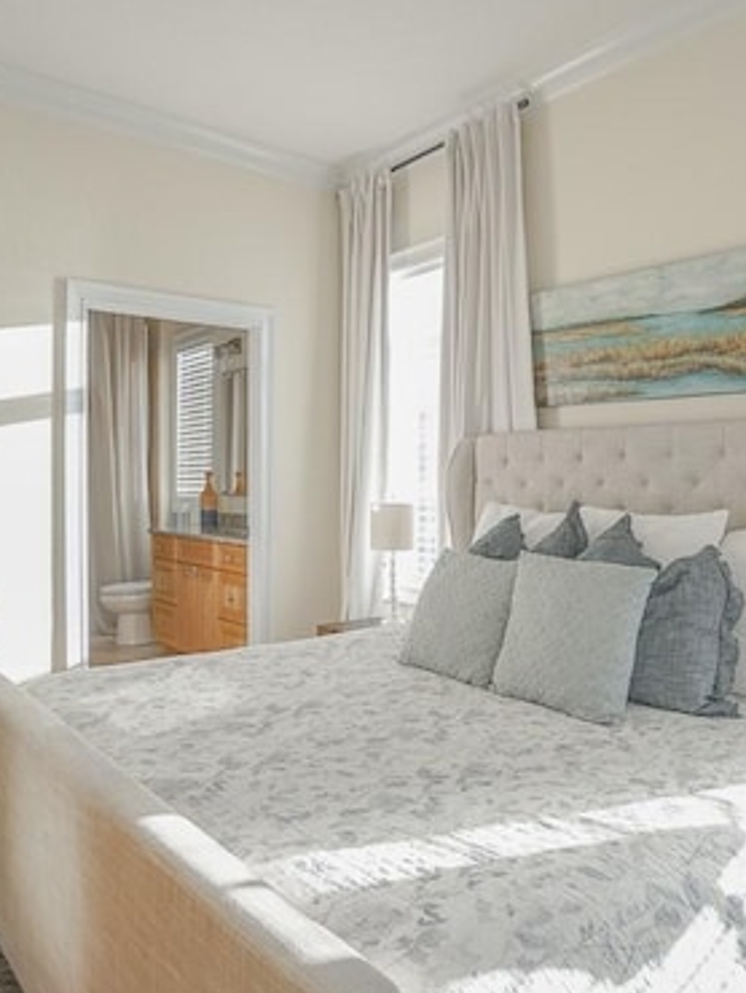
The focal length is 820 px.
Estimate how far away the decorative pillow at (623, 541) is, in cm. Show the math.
Edge pixels: (578, 555), (659, 566)
Physical size ~ 24.1 cm
Apparent size = sqrt((659 - 578)**2 + (566 - 555)**2) = 82 px
Depth = focal length * physical size / apparent size = 820 * 24.1 / 82 = 241.0 cm
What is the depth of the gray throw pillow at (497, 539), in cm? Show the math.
Edge pixels: (469, 546), (526, 545)
Physical size ~ 19.3 cm
Apparent size = sqrt((526 - 469)**2 + (546 - 545)**2) = 57 px
Depth = focal length * physical size / apparent size = 820 * 19.3 / 57 = 277.6 cm
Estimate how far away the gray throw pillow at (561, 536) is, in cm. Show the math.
Edge pixels: (578, 502), (532, 552)
Physical size ~ 21.7 cm
Apparent size = sqrt((578 - 532)**2 + (552 - 502)**2) = 68 px
Depth = focal length * physical size / apparent size = 820 * 21.7 / 68 = 261.7 cm
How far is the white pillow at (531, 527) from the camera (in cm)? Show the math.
Edge pixels: (476, 518), (559, 524)
Physical size ~ 29.8 cm
Apparent size = sqrt((559 - 476)**2 + (524 - 518)**2) = 83 px
Depth = focal length * physical size / apparent size = 820 * 29.8 / 83 = 294.4 cm
